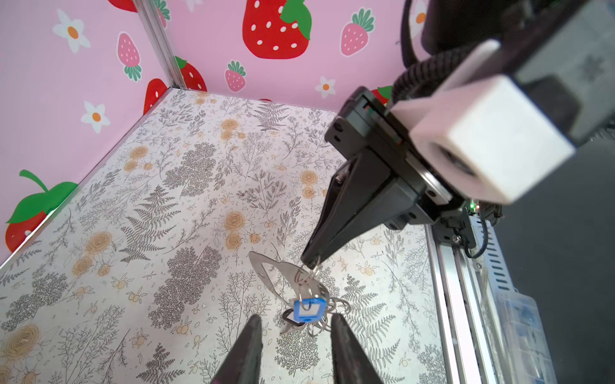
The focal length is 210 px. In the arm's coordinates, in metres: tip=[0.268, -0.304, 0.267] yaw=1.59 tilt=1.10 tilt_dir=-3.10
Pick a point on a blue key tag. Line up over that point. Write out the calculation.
Blue key tag: at (308, 312)
Going straight down, the gripper lands at: (301, 356)
Error right in the image ~ 0.006 m
Error up in the image ~ 0.016 m
Image right, in the arm's axes = (cos(yaw), sin(yaw)) = (cos(1.59), sin(1.59)) = (-0.019, 1.000)
Image up, in the arm's axes = (-sin(yaw), cos(yaw)) = (-1.000, -0.019)
Move = error right * image right + error up * image up = 0.006 * (-0.019, 1.000) + 0.016 * (-1.000, -0.019) = (-0.016, 0.006) m
Goal = tip + move = (0.268, -0.304) + (-0.016, 0.006) = (0.252, -0.298) m
Distance to move = sqrt((-0.016)**2 + 0.006**2) = 0.017 m
Lined up already (within 0.02 m)? 0.017 < 0.02, so yes
